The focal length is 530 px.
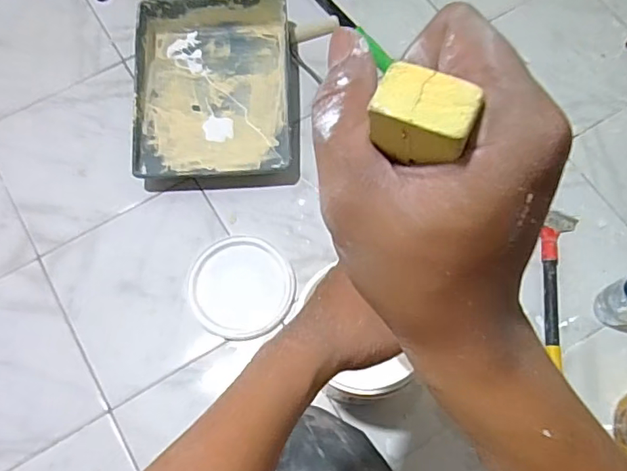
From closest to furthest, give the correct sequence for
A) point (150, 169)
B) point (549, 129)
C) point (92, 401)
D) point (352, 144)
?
point (549, 129) < point (352, 144) < point (92, 401) < point (150, 169)

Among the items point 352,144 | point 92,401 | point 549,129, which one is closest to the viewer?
point 549,129

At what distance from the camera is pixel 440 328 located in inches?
7.46

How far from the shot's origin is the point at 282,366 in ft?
1.107

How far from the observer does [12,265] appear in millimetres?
928

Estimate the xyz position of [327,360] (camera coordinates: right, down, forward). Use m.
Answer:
(0.009, 0.083, 0.346)

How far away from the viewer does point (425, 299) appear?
0.183 metres

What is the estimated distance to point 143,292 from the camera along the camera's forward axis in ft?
2.977

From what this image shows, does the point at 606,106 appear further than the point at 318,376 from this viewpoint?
Yes

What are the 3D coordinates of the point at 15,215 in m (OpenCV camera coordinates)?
(-0.542, -0.034, 0.971)

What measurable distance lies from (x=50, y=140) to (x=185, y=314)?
0.450 m

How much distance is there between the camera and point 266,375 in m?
0.335

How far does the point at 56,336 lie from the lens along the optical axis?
87.5cm

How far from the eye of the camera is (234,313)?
897mm

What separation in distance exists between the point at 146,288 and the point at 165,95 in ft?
1.253

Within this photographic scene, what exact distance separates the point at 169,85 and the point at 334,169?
0.951m

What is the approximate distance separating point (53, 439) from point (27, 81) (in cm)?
70.1

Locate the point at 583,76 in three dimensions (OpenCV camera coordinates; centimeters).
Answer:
(54.5, -31.7, 109.7)

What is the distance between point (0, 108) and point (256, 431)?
1028mm

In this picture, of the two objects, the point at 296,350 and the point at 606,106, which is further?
the point at 606,106

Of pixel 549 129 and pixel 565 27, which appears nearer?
pixel 549 129

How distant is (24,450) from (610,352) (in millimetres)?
951

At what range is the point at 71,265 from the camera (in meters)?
0.929
